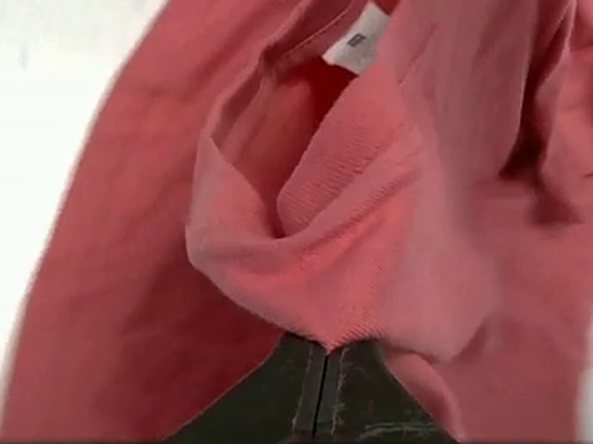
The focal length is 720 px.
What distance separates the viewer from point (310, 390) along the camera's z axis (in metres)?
0.097

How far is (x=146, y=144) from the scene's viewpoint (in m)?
0.335

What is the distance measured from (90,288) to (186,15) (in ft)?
0.463

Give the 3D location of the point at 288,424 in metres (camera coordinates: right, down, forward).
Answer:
(-0.001, 0.024, 0.086)

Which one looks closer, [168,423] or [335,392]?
[335,392]

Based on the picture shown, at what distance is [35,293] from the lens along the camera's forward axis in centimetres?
30.7

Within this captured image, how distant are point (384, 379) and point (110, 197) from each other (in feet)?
0.807

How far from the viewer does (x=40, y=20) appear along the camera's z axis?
33.4 centimetres

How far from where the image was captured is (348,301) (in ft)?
0.428

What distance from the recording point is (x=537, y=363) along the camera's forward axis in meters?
0.374

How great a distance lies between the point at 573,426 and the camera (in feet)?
1.270

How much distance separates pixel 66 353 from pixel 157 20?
162 millimetres

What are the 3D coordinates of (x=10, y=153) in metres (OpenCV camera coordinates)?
(-0.121, -0.029, 0.317)

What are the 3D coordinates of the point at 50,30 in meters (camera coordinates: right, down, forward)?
(-0.110, -0.086, 0.335)

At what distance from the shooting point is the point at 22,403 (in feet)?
0.969

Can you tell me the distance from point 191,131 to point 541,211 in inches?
7.54

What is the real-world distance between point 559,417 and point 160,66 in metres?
0.278

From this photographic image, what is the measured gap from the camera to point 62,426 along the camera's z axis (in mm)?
296

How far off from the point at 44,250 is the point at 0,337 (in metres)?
0.040

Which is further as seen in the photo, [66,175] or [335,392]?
[66,175]
